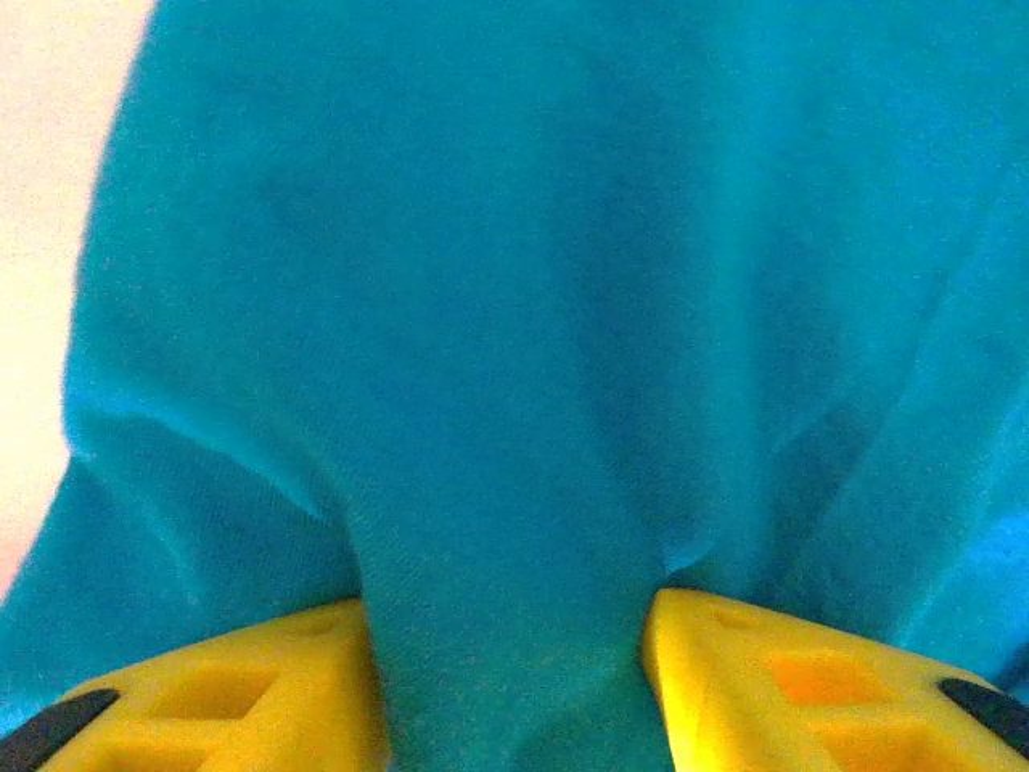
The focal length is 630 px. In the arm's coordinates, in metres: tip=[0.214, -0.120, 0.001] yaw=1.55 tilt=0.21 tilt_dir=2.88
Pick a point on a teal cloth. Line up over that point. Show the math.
Teal cloth: at (499, 320)
Where the gripper would land: (525, 620)
Gap right in the picture ≈ -0.003 m
Gap up in the picture ≈ 0.045 m
Picture right, in the arm's axes = (cos(yaw), sin(yaw)) = (cos(1.55), sin(1.55)) = (0.021, 1.000)
Picture up, in the arm's axes = (-sin(yaw), cos(yaw)) = (-1.000, 0.021)
Move = gap right × picture right + gap up × picture up = -0.003 × (0.021, 1.000) + 0.045 × (-1.000, 0.021) = (-0.045, -0.002) m
Target = tip + move = (0.214, -0.120) + (-0.045, -0.002) = (0.169, -0.122) m
Length of the move = √((-0.045)² + (-0.002)²) = 0.045 m
Already lined up (within 0.02 m)? 0.045 ≥ 0.02, so no
